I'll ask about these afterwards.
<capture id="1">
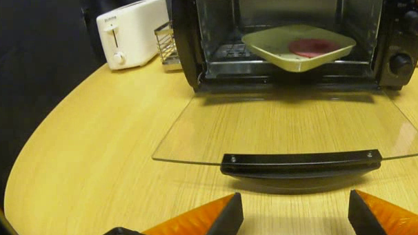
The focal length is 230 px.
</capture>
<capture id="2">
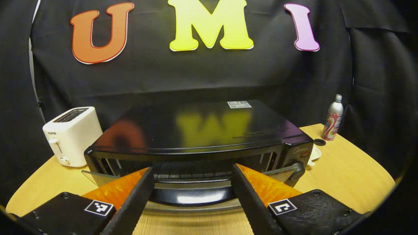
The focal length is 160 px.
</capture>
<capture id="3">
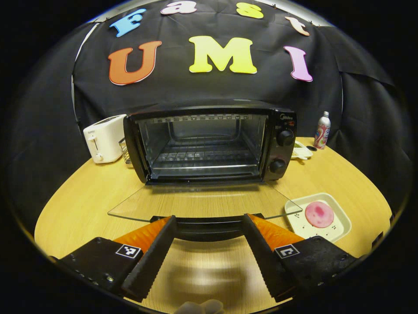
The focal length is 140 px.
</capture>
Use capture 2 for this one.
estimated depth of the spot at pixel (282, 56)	57.5cm.
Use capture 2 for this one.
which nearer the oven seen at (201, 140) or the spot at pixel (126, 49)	The oven seen at (201, 140).
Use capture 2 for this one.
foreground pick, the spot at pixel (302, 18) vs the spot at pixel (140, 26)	The spot at pixel (140, 26).
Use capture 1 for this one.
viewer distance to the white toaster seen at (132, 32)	42.1cm.
